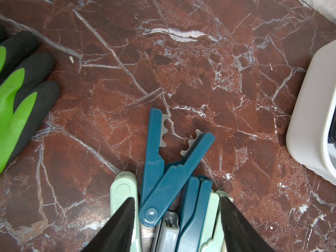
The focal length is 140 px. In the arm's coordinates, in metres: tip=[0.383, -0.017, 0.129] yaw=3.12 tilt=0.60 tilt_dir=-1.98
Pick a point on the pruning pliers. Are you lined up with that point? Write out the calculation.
Pruning pliers: pixel (173, 180)
Where the gripper would land if lowered straight down: (159, 172)
Error right in the image: about 0.017 m
Error up in the image: about -0.011 m
Image right, in the arm's axes = (cos(yaw), sin(yaw)) = (cos(3.12), sin(3.12)) = (-1.000, 0.022)
Image up, in the arm's axes = (-sin(yaw), cos(yaw)) = (-0.022, -1.000)
Move = error right * image right + error up * image up = 0.017 * (-1.000, 0.022) + (-0.011) * (-0.022, -1.000) = (-0.017, 0.011) m
Goal = tip + move = (0.383, -0.017) + (-0.017, 0.011) = (0.366, -0.006) m
Length of the move = sqrt((-0.017)^2 + 0.011^2) = 0.02025 m
Lined up (within 0.02 m)? 0.02025 >= 0.02, so no
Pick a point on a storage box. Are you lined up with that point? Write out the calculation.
Storage box: pixel (308, 113)
Where the gripper would land if lowered straight down: (159, 172)
Error right in the image: about 0.231 m
Error up in the image: about 0.077 m
Image right, in the arm's axes = (cos(yaw), sin(yaw)) = (cos(3.12), sin(3.12)) = (-1.000, 0.022)
Image up, in the arm's axes = (-sin(yaw), cos(yaw)) = (-0.022, -1.000)
Move = error right * image right + error up * image up = 0.231 * (-1.000, 0.022) + 0.077 * (-0.022, -1.000) = (-0.233, -0.072) m
Goal = tip + move = (0.383, -0.017) + (-0.233, -0.072) = (0.150, -0.089) m
Length of the move = sqrt((-0.233)^2 + (-0.072)^2) = 0.244 m
Lined up (within 0.02 m)? 0.244 >= 0.02, so no
